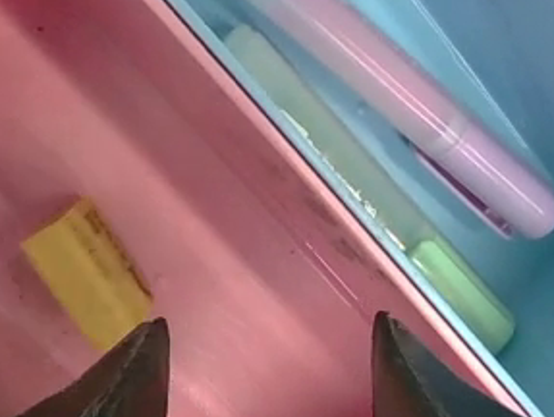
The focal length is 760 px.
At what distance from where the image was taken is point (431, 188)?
0.217m

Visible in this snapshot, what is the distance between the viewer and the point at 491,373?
15.3 cm

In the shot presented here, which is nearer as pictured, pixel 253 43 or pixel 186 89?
pixel 186 89

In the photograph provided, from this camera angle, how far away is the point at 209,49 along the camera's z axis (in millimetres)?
130

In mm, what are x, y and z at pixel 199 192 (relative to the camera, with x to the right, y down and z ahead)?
(-20, -4, 201)

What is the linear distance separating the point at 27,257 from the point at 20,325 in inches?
0.90

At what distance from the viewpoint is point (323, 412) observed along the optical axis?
0.715ft

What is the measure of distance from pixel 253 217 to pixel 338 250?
0.044 metres

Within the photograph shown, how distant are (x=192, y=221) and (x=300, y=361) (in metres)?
0.051

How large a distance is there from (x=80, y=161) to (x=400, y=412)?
0.371ft

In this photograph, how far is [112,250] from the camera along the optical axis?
18.5 cm

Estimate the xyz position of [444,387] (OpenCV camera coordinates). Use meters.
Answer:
(0.024, 0.025, 0.106)

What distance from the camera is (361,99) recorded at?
0.684 ft

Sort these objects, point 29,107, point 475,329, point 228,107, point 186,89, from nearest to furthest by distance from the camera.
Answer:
1. point 228,107
2. point 186,89
3. point 29,107
4. point 475,329

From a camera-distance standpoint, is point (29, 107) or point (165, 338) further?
point (29, 107)

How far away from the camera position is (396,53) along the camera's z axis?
19.4cm

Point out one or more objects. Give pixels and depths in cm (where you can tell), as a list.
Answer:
- tan block (89,273): 17.7 cm
- green stick (460,290)
- pink stick (392,78): 19.2 cm

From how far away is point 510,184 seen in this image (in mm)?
203
